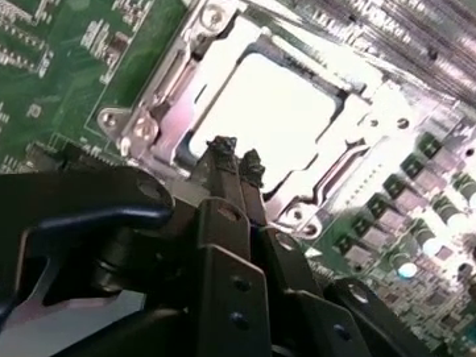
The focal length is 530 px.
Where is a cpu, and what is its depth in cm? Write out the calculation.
Pixel: (273, 111)
Endpoints: (216, 99), (315, 149)
Size in pixels = √((315 - 216)² + (149 - 99)²) = 111 px
Actual size ≈ 4.2 cm
Distance from the camera = focal length · actual size / size in pixels = 530 · 4.2 / 111 = 20.1 cm
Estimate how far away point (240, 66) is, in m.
0.176
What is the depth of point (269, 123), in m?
0.186
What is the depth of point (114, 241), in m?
0.107
